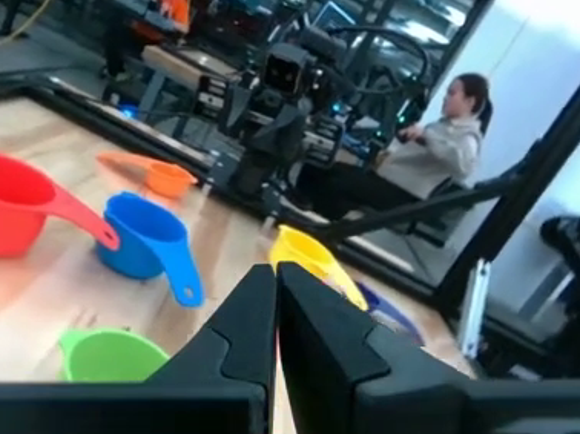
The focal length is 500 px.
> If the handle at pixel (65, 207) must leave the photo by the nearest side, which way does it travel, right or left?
left
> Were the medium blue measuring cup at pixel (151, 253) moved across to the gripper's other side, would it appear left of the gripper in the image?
no
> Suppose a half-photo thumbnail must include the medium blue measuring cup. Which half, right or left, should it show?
left
